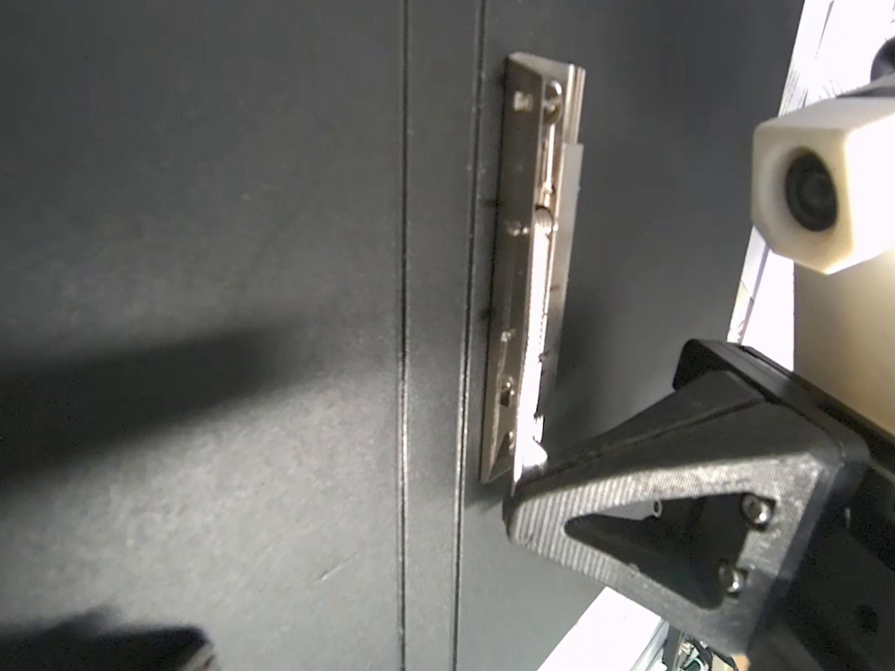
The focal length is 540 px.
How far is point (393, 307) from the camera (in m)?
0.107
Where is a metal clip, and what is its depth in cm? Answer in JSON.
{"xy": [541, 113], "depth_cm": 11.2}
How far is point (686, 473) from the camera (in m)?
0.139
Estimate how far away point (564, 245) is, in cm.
13.5
